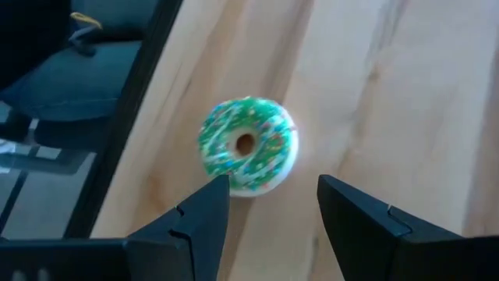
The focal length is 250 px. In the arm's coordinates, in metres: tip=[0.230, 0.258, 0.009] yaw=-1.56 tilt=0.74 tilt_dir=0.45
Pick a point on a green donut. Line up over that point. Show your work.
Green donut: pixel (247, 146)
Where the gripper would land: (290, 189)
Offset right in the picture ≈ -0.017 m
Offset up in the picture ≈ 0.020 m
Picture right, in the arm's axes = (cos(yaw), sin(yaw)) = (cos(-1.56), sin(-1.56)) = (0.011, -1.000)
Picture up, in the arm's axes = (-sin(yaw), cos(yaw)) = (1.000, 0.011)
Move = offset right × picture right + offset up × picture up = -0.017 × (0.011, -1.000) + 0.020 × (1.000, 0.011) = (0.020, 0.017) m
Target = tip + move = (0.230, 0.258) + (0.020, 0.017) = (0.250, 0.275) m
Distance to move = √(0.020² + 0.017²) = 0.026 m
Lined up already (within 0.02 m)? 0.026 ≥ 0.02, so no
